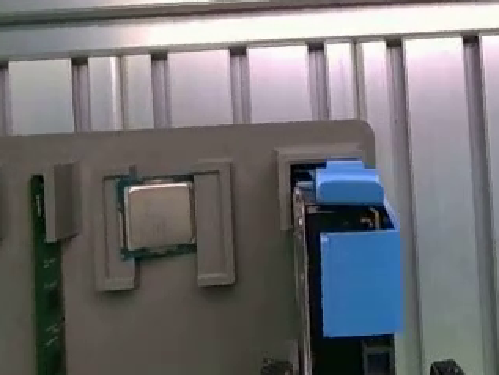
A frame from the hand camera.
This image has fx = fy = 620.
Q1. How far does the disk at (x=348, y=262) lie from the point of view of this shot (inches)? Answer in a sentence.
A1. The disk at (x=348, y=262) appears at a camera distance of 6.1 inches.

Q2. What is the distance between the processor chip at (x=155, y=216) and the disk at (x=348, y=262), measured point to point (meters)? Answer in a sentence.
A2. From the processor chip at (x=155, y=216) to the disk at (x=348, y=262) it is 0.162 meters.

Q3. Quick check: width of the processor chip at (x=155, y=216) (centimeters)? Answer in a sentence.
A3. A gripper closing on the processor chip at (x=155, y=216) needs an opening of about 3.2 centimeters.

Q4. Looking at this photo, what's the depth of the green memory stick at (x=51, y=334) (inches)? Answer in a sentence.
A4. The distance from the camera to the green memory stick at (x=51, y=334) is 11.2 inches.

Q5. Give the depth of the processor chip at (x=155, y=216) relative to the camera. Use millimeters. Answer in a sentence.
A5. Measured from the camera, the processor chip at (x=155, y=216) is 293 millimeters away.

